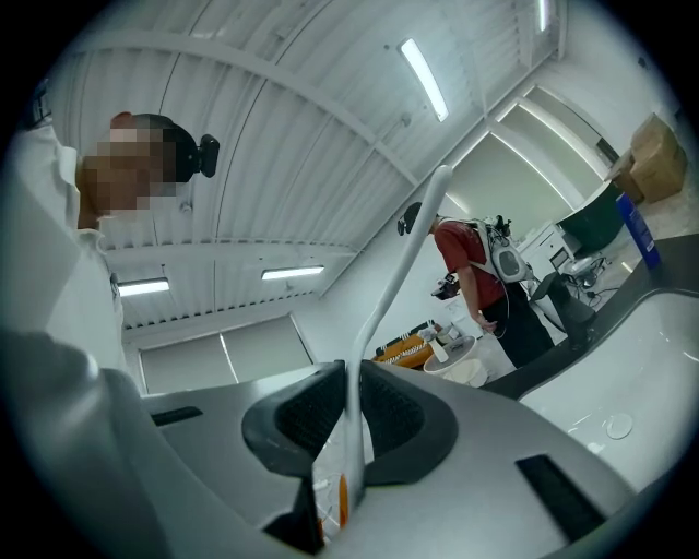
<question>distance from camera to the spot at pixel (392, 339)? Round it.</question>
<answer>3.5 m.</answer>
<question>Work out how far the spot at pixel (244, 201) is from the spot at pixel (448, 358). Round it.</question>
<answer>2.8 m.</answer>
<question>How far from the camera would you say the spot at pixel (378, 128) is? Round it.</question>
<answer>1.6 m.</answer>
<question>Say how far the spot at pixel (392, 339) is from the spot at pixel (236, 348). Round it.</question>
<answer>3.4 m.</answer>
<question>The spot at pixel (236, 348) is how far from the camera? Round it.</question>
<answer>3.0 m.</answer>
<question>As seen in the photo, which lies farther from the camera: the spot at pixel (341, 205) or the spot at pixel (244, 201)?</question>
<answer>The spot at pixel (341, 205).</answer>
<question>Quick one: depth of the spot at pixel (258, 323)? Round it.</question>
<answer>3.5 m.</answer>
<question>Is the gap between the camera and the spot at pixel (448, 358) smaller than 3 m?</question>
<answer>Yes.</answer>
